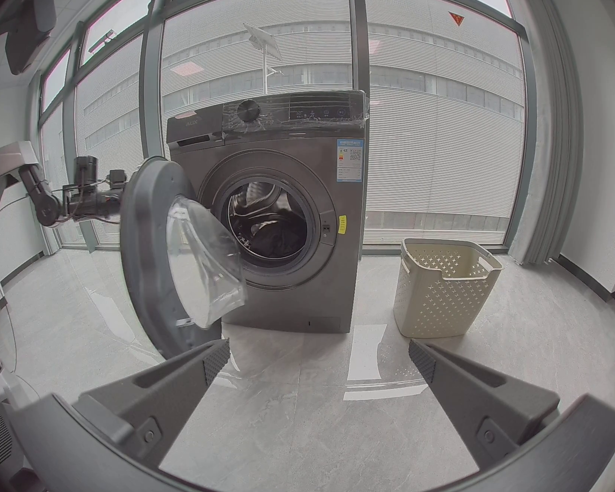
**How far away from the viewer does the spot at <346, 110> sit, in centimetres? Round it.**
41

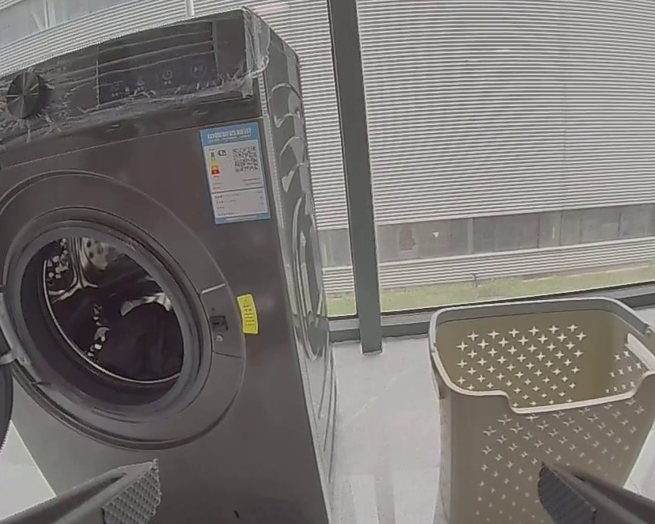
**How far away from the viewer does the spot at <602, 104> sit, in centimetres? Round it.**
108

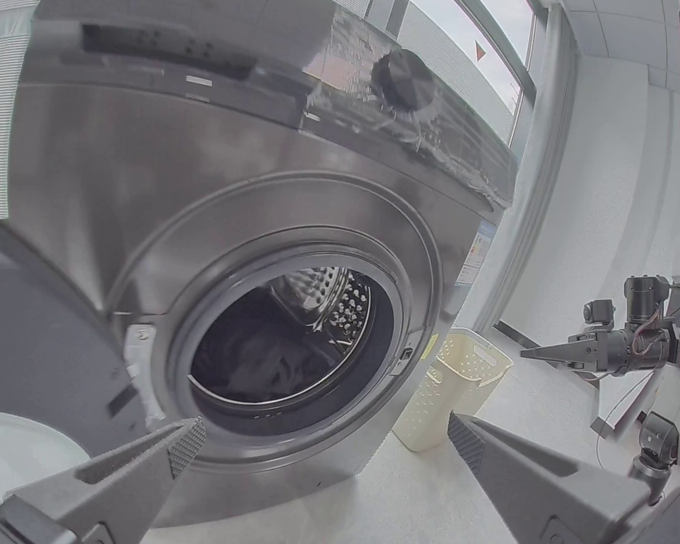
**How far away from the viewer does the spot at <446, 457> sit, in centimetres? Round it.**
74

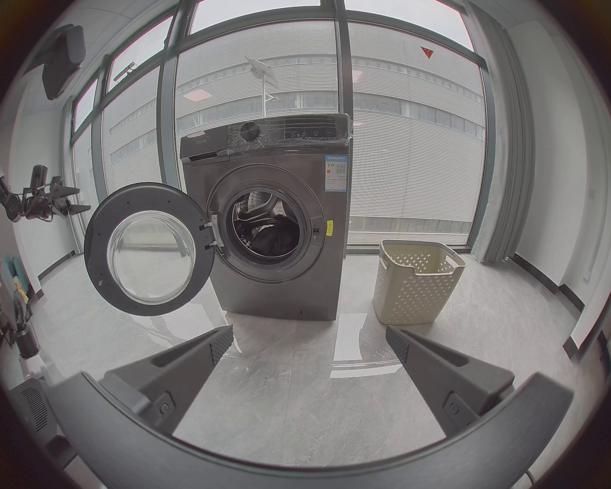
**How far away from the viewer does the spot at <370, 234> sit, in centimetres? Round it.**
136

